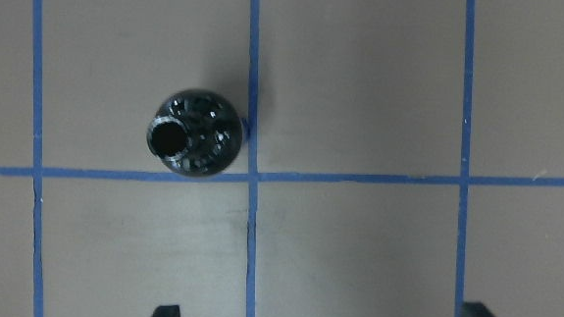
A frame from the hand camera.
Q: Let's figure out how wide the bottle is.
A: around 69 mm
